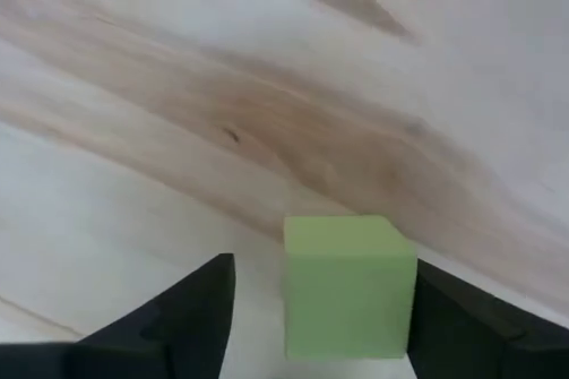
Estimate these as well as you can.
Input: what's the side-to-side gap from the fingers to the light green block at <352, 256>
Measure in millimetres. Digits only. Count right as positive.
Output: +6
